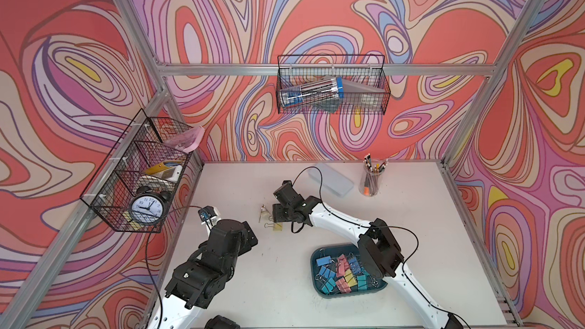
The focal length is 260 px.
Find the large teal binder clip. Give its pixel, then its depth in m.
(361, 280), 0.857 m
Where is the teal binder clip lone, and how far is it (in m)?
(328, 286), 0.841 m
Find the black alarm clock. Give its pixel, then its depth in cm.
(147, 207), 68.7 cm
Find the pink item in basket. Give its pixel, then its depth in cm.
(187, 140), 78.9 cm
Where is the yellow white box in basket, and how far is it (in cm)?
(170, 169), 75.9 cm
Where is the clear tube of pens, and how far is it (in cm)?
(333, 87), 79.8 cm
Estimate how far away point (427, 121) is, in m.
1.111
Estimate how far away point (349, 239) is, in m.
0.672
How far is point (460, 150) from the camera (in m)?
1.166
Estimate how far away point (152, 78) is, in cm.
90.5
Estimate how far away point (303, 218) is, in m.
0.756
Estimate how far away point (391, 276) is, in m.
0.635
